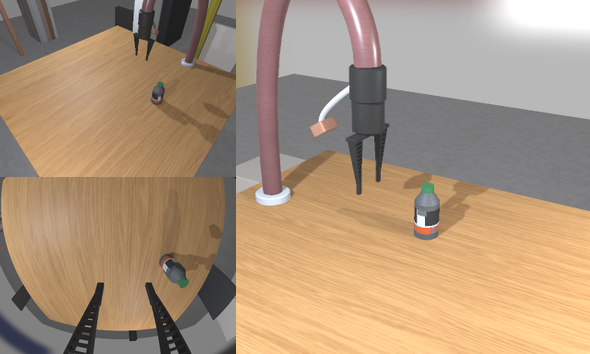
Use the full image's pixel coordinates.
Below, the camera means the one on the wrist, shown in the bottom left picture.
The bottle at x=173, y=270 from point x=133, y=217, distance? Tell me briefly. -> About 185 mm apart.
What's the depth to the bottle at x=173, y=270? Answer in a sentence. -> It's 222 mm away.
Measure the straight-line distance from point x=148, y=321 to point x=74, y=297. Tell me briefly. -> roughly 503 mm
